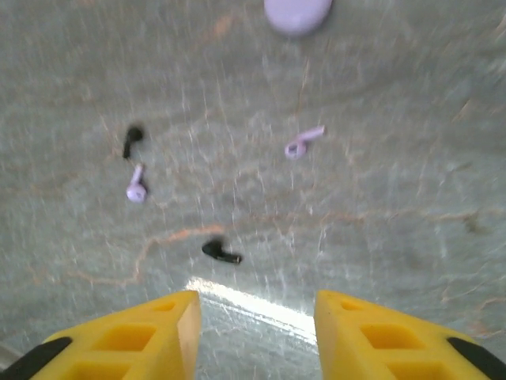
Under 300 mm from my fingertips to the lilac round puck? (Y/N)
Y
how much left or right till im lined up with the black earbud at pixel (221, 253)
left: 28 mm
What lateral offset do the fingertips have to make up to be aligned with the lilac earbud at pixel (135, 189)?
left: 108 mm
Give the along-axis distance from the fingertip plane to the black earbud at pixel (221, 253).
135 mm
